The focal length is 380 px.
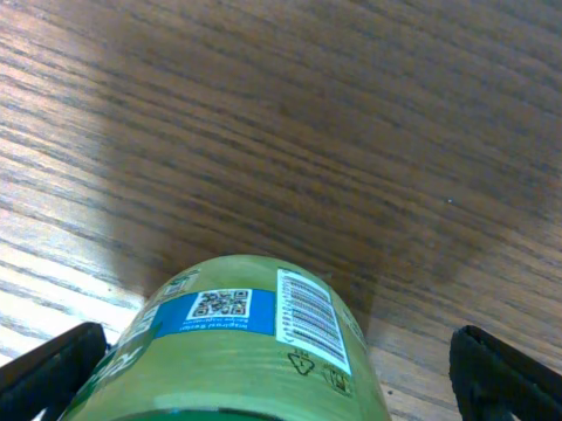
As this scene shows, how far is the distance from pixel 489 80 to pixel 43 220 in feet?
0.430

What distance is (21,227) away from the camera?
11.1 cm

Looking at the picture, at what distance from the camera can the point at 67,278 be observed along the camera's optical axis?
115 mm

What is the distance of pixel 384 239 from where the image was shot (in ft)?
0.364

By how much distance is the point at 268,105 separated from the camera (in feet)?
0.337

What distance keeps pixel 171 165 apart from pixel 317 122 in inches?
1.67

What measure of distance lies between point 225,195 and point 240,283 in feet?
0.098

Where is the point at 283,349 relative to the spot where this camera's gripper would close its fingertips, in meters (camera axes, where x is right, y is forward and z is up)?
(0.002, -0.028, 0.009)

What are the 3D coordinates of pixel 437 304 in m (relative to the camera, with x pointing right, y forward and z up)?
(0.047, 0.115, -0.029)

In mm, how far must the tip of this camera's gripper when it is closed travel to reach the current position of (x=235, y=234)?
33

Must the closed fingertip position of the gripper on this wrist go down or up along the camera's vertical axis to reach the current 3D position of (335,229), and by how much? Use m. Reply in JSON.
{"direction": "up", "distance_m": 0.028}

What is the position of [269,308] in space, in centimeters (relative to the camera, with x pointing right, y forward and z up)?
(-0.2, 7.9, -2.0)

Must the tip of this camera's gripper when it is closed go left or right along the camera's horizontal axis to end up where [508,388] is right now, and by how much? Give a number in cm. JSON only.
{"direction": "right", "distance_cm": 4.4}

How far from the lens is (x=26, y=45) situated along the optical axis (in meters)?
0.100

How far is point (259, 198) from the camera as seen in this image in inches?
4.27

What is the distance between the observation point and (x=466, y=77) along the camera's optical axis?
10.0 centimetres

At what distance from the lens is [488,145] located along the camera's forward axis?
0.104 m

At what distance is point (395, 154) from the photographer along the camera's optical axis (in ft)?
0.345

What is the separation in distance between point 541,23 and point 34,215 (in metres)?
0.148

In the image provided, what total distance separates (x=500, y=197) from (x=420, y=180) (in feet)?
0.077

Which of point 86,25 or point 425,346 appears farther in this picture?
point 425,346

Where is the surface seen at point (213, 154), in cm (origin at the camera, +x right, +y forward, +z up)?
(-1.9, 10.6, 1.5)

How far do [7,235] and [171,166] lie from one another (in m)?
0.055
